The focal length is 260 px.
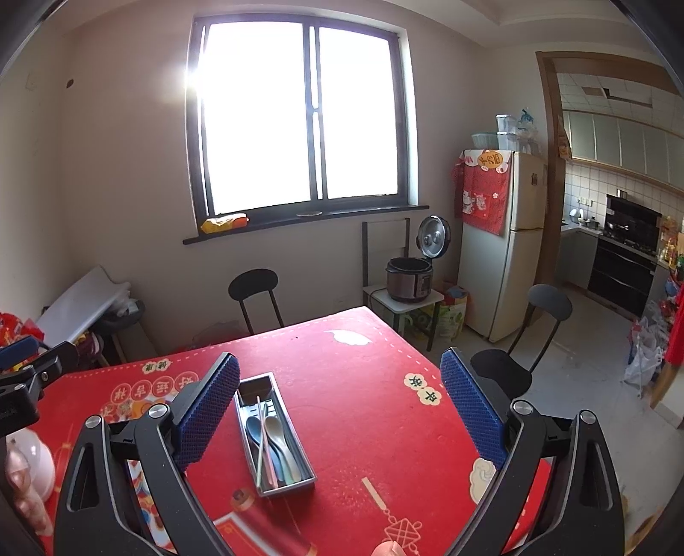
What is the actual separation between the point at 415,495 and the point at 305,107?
1.746 meters

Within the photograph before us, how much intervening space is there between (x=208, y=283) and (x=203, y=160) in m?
0.684

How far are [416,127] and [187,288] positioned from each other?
1765 mm

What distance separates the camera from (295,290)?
157.1 cm

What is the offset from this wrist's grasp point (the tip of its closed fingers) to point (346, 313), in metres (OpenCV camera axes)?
(0.031, 0.056, 0.733)

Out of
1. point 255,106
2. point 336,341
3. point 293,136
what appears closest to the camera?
point 336,341

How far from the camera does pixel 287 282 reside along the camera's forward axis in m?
1.532

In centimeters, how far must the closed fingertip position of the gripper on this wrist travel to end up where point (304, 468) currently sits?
36.3

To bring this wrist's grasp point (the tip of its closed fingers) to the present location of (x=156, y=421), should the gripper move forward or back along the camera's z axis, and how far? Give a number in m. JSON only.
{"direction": "back", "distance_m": 0.067}

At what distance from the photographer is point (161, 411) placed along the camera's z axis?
0.067 meters

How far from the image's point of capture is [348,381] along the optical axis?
23.03 inches

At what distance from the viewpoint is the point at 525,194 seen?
4.214 ft

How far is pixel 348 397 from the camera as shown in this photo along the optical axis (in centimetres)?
53.6

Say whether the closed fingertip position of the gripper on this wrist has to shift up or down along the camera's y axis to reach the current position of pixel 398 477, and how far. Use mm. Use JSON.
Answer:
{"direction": "down", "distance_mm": 287}

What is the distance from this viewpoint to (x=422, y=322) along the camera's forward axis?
1.772 meters

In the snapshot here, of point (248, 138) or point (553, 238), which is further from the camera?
point (553, 238)

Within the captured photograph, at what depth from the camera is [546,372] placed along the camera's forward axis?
1.380 meters

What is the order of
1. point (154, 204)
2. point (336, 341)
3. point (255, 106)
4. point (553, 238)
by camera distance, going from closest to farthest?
point (336, 341) → point (154, 204) → point (255, 106) → point (553, 238)

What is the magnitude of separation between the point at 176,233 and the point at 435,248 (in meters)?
1.487

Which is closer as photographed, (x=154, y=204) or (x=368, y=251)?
(x=154, y=204)

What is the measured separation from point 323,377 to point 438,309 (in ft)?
4.069

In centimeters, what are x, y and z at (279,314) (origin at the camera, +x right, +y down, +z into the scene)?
(-28.0, 14.7, 126.3)

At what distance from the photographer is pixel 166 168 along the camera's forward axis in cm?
104.1

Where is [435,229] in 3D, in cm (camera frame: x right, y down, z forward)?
(62.0, -35.1, 155.7)

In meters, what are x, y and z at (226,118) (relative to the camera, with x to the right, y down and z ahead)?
(-0.611, -0.922, 1.163)

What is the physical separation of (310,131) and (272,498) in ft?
5.410

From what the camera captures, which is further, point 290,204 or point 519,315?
point 519,315
